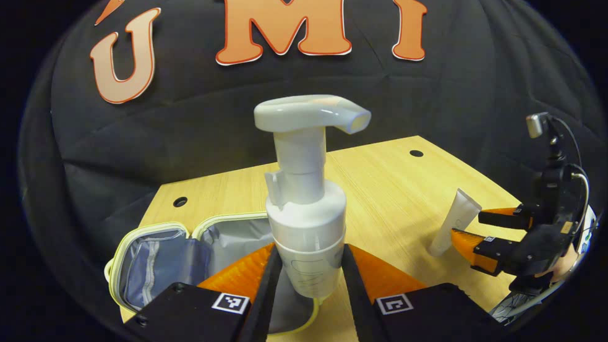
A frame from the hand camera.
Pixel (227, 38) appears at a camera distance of 36.5 centimeters.
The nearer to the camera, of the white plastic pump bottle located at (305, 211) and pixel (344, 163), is the white plastic pump bottle located at (305, 211).
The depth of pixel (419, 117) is 69.7 centimeters.
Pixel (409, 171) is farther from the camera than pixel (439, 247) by 28.4 centimeters.
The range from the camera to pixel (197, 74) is 41.4 centimeters.
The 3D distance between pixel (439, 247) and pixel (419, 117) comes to 62.5 centimeters.
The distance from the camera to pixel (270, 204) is 10.4 centimeters.
